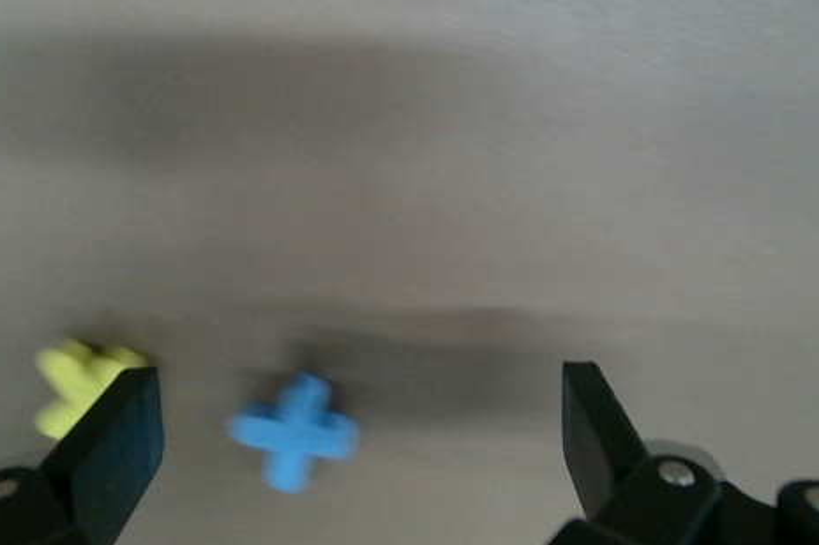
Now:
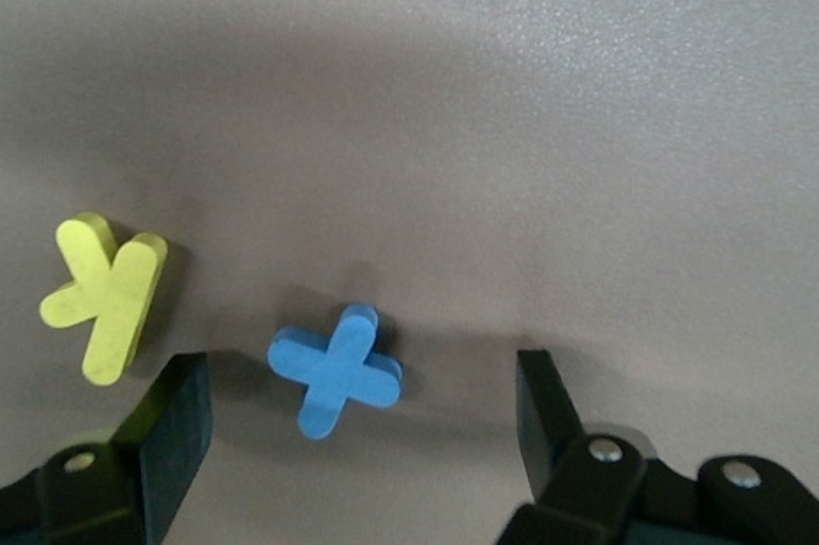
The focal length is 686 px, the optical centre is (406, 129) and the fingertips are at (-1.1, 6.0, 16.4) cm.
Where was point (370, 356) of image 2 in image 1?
[327, 417]
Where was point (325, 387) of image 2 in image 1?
[287, 449]
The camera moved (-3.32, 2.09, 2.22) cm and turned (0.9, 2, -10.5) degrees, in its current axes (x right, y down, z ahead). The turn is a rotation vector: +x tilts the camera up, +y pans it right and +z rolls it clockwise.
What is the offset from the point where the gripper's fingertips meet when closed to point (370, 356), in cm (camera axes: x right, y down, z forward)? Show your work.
Same point in image 1: (327, 417)
Lens distortion: small
Corrected for the turn = (327, 417) rotated by (-0.9, -2, 10.5) degrees = (249, 410)
Shift in x = 249 − 370 = -121 px
Pixels from centre = 249 − 406 = -157 px
Depth = (focal length × move right − pixels from centre × move ahead) / shift = (686 × (-3.32) − (-157) × 2.22) / (-121) = (-2277.52 − (-348.54)) / (-121) = -1928.98 / (-121) = 15.9 cm
Right of the camera = (x − centre x) × depth / focal length = (370 − 406) × 15.9 / 686 = -0.8 cm
Down from the camera = (y − centre y) × depth / focal length = (356 − 129) × 15.9 / 686 = 5.3 cm
Offset = (right, down, depth) − fingertips = (-0.8, 5.3, 15.9) − (-1.1, 6.0, 16.4) = (0.3, -0.7, -0.5) cm
Between the fingers? yes
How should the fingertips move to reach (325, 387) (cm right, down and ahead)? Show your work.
Same point in image 1: (287, 449)
Lens distortion: small
Corrected for the turn = (287, 449) rotated by (-0.9, -2, 10.5) degrees = (203, 435)
Shift in x = 203 − 325 = -122 px
Pixels from centre = 203 − 406 = -203 px
Depth = (focal length × move right − pixels from centre × move ahead) / shift = (686 × (-3.32) − (-203) × 2.22) / (-122) = (-2277.52 − (-450.66)) / (-122) = -1826.86 / (-122) = 15.0 cm
Right of the camera = (x − centre x) × depth / focal length = (325 − 406) × 15.0 / 686 = -1.8 cm
Down from the camera = (y − centre y) × depth / focal length = (387 − 129) × 15.0 / 686 = 5.6 cm
Offset = (right, down, depth) − fingertips = (-1.8, 5.6, 15.0) − (-1.1, 6.0, 16.4) = (-0.7, -0.4, -1.4) cm
Between the fingers? yes
